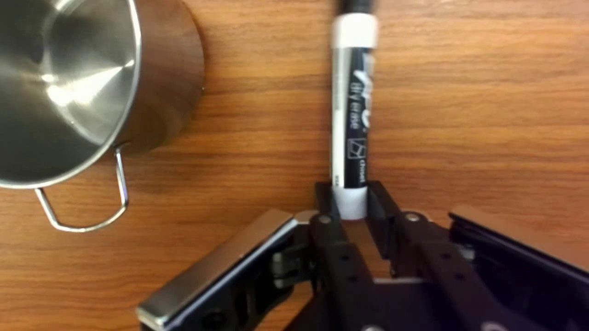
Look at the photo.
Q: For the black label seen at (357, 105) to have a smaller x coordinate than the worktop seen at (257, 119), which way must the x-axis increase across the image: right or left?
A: Left
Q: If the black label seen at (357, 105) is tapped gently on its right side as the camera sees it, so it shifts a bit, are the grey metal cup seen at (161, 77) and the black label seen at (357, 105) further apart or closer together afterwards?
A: Closer together
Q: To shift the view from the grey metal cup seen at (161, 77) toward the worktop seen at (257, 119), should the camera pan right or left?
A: Right
